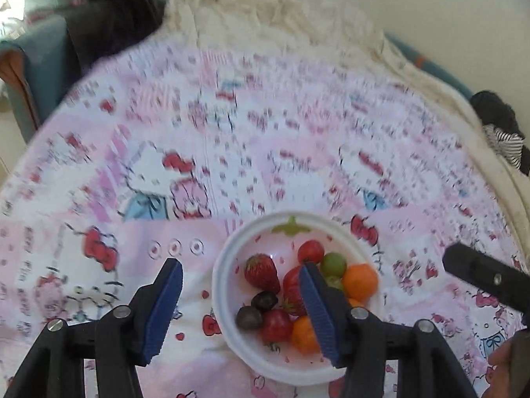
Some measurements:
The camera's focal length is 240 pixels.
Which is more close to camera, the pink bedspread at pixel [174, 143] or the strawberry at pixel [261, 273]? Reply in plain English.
Should be the strawberry.
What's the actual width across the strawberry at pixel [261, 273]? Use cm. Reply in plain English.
That'd be about 3.4 cm.
